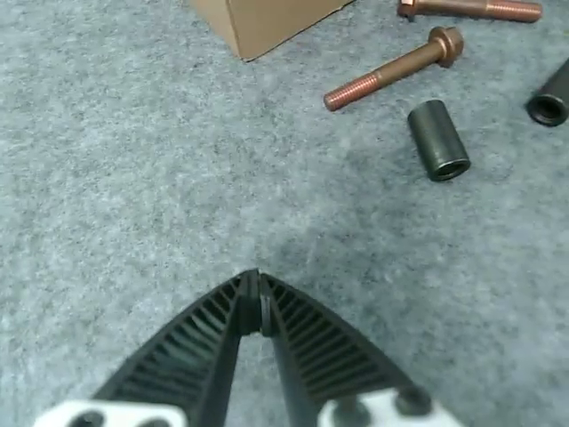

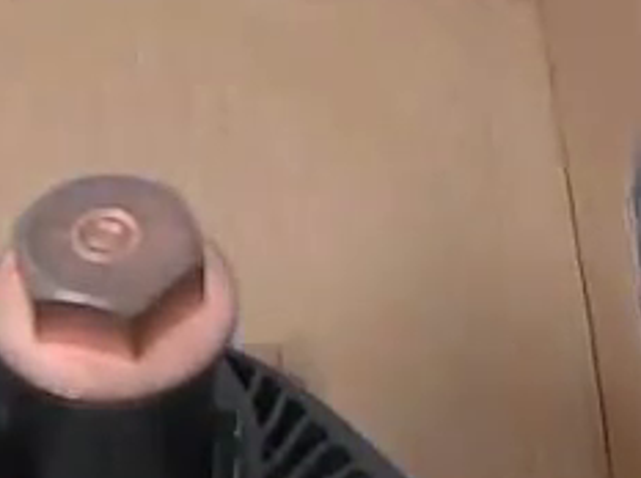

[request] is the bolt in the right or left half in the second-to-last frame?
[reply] right
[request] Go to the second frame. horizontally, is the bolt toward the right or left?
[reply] left
